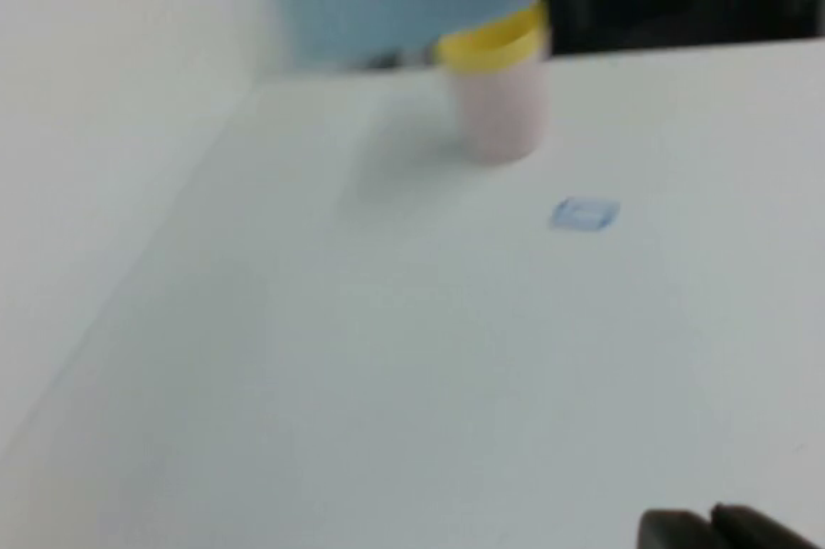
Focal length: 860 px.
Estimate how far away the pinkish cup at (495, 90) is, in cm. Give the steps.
Real size ≈ 6.7 cm
Opposite edges: (457, 102), (545, 75)
Size in the image = √((545 − 457)² + (102 − 75)²) = 92 px
Depth = focal length × real size ÷ size in the image = 860 × 6.7 ÷ 92 = 62.6 cm
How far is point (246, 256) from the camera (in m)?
0.703
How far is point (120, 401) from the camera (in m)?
0.625
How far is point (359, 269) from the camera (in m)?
0.656
